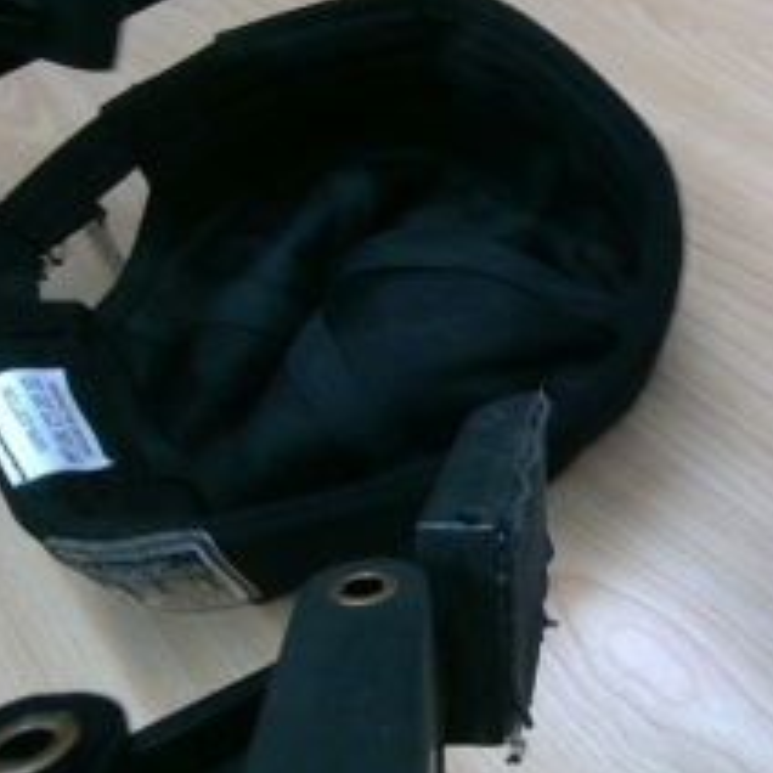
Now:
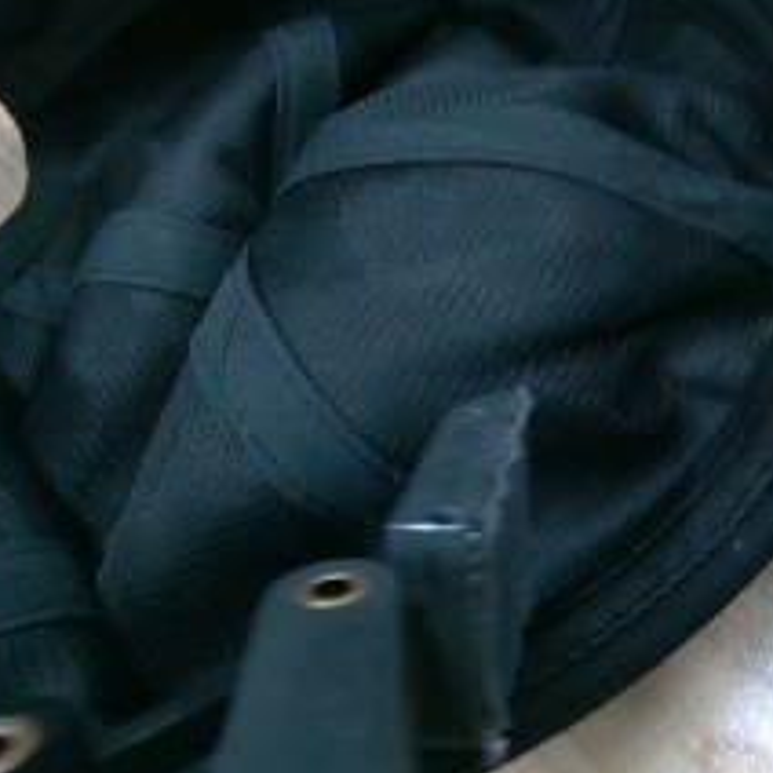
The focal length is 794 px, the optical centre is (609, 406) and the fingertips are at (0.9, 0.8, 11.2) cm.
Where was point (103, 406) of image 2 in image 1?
[218, 399]
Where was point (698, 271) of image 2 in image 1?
[575, 335]
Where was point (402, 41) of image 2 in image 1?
[410, 189]
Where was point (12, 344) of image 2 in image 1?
[135, 354]
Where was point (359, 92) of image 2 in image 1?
[386, 222]
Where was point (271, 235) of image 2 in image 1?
[336, 300]
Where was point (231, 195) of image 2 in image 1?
[301, 277]
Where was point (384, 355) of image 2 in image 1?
[398, 367]
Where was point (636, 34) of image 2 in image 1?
[556, 206]
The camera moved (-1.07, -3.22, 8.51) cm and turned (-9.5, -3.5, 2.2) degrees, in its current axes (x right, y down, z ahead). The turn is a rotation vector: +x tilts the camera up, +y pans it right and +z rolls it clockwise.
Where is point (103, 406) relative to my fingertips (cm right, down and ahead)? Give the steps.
Match in image 1: (218, 399)
Lens distortion: small
Corrected for the turn = (218, 399) rotated by (9.5, 3.5, -2.2) degrees = (269, 282)
Disparity in x = 269 − 103 = 166 px
Pixels from centre = 269 − 609 = -340 px
Depth = (focal length × move right − pixels from centre × move ahead) / disparity = (794 × (-1.07) − (-340) × 8.51) / 166 = (-849.58 − (-2893.4)) / 166 = 2043.82 / 166 = 12.3 cm
Right of the camera = (x − centre x) × depth / focal length = (103 − 609) × 12.3 / 794 = -7.8 cm
Down from the camera = (y − centre y) × depth / focal length = (406 − 406) × 12.3 / 794 = 0.0 cm
Offset = (right, down, depth) − fingertips = (-7.8, 0.0, 12.3) − (0.9, 0.8, 11.2) = (-8.7, -0.8, 1.1) cm
Between the fingers? no
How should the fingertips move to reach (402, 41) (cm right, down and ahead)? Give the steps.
Match in image 1: (410, 189)
Lens distortion: small
Corrected for the turn = (410, 189) rotated by (9.5, 3.5, -2.2) degrees = (439, 51)
Disparity in x = 439 − 402 = 37 px
Pixels from centre = 439 − 609 = -170 px
Depth = (focal length × move right − pixels from centre × move ahead) / disparity = (794 × (-1.07) − (-170) × 8.51) / 37 = (-849.58 − (-1446.7)) / 37 = 597.12 / 37 = 16.1 cm
Right of the camera = (x − centre x) × depth / focal length = (402 − 609) × 16.1 / 794 = -4.2 cm
Down from the camera = (y − centre y) × depth / focal length = (41 − 406) × 16.1 / 794 = -7.4 cm
Offset = (right, down, depth) − fingertips = (-4.2, -7.4, 16.1) − (0.9, 0.8, 11.2) = (-5.1, -8.2, 4.9) cm
Between the fingers? no
